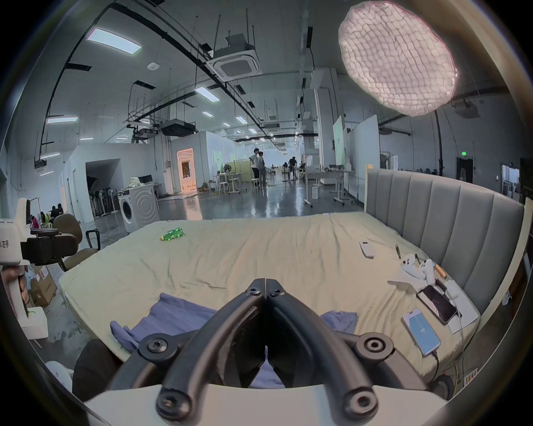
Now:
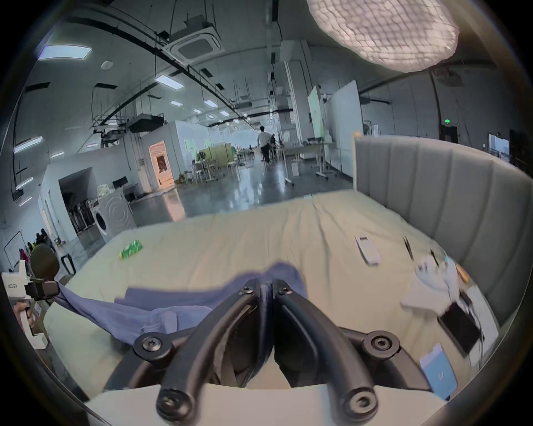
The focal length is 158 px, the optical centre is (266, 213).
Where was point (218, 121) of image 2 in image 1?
[245, 137]
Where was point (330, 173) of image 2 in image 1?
[347, 199]
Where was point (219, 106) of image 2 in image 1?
[248, 123]
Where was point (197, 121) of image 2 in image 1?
[225, 134]
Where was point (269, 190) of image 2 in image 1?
[286, 209]
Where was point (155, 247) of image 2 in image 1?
[198, 235]
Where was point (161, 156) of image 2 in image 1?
[186, 163]
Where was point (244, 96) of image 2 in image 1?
[272, 116]
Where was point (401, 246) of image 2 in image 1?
[393, 250]
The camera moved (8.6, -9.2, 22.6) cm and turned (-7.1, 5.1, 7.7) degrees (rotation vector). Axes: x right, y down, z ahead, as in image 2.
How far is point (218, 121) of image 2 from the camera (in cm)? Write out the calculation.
Same point in image 1: (245, 137)
Lens distortion: too large to triangulate
Estimated depth ≈ 638.6 cm
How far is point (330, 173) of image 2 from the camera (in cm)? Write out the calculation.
Same point in image 1: (347, 199)
Lens distortion: too large to triangulate
Estimated depth ≈ 339.0 cm
